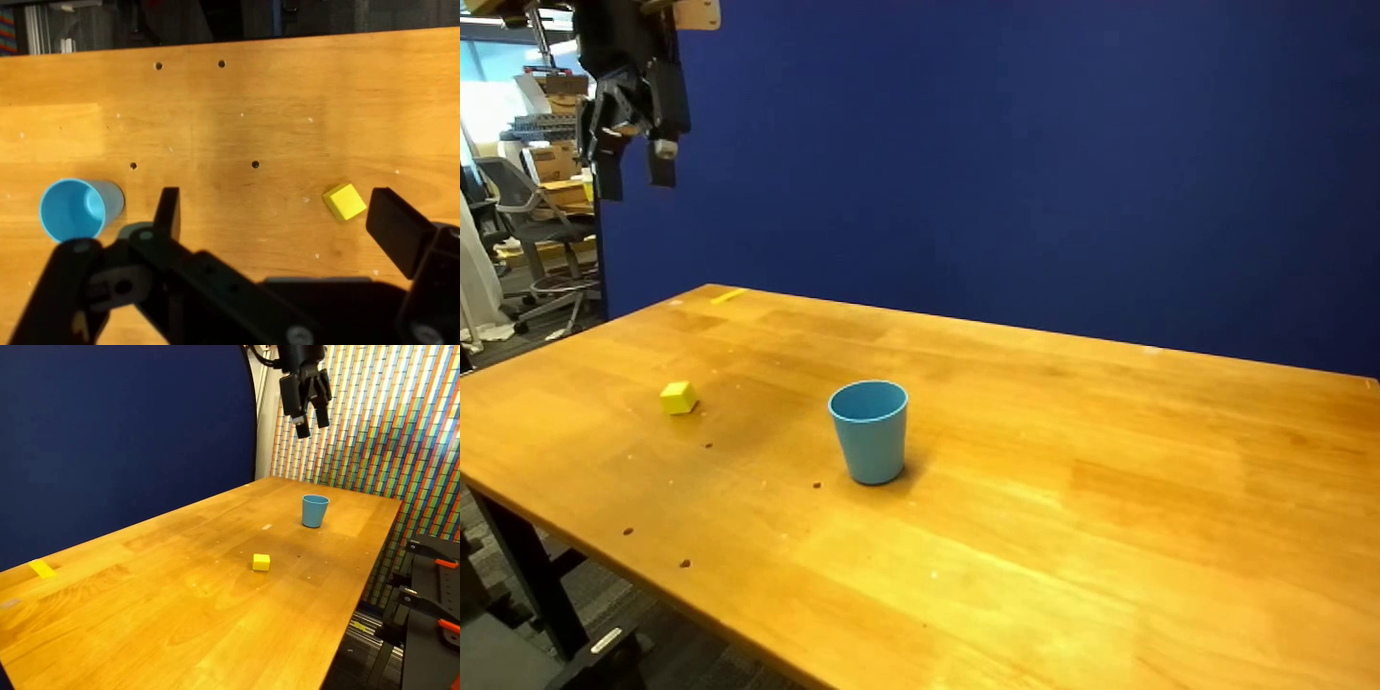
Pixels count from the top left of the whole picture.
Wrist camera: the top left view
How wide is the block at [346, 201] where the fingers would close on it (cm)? Approximately 3.9cm.
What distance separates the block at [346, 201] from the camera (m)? That's 0.428m.
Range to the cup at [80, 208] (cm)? Approximately 48.9cm.
